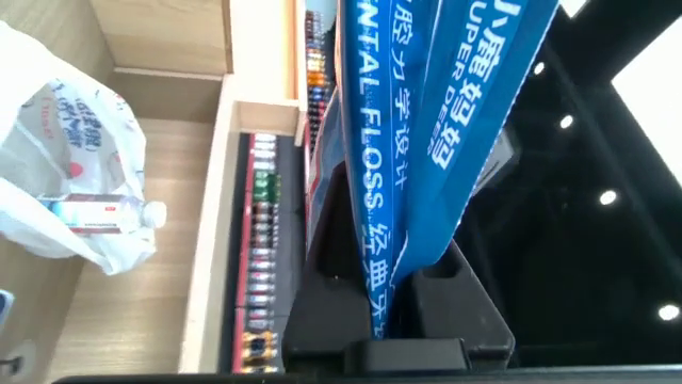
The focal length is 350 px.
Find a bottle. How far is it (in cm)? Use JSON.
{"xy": [93, 213], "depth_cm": 49.1}
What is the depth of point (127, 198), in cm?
51.9
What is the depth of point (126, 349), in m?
0.617
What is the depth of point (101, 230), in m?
0.502
